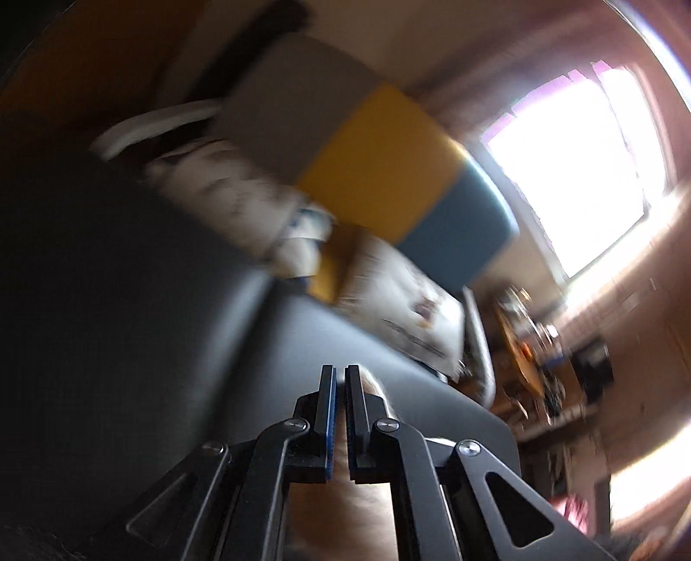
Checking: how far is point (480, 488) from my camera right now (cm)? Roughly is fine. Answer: 5 cm
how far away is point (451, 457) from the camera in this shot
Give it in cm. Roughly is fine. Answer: 6 cm
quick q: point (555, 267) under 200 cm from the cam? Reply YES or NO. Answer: YES
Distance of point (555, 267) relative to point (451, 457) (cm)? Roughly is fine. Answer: 172 cm
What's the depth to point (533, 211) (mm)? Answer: 1040 mm
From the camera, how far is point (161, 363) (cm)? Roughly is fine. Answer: 21 cm
